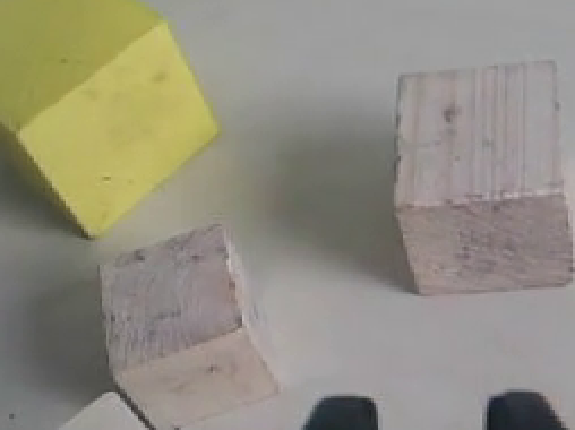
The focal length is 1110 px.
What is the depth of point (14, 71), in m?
0.364
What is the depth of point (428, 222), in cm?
32.0
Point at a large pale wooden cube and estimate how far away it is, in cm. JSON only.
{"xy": [483, 216], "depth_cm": 31.7}
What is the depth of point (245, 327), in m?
0.317
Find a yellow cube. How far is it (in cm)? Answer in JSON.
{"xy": [71, 69], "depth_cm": 35.9}
